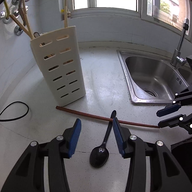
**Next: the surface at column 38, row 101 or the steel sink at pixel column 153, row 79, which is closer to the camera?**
surface at column 38, row 101

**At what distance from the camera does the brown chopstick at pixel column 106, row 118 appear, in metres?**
0.181

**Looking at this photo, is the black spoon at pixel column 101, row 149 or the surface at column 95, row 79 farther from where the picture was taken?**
surface at column 95, row 79

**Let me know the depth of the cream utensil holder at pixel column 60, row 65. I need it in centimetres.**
14.3

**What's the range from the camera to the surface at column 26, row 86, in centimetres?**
28.7

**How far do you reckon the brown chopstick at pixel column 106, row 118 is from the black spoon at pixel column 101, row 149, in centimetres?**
6.7

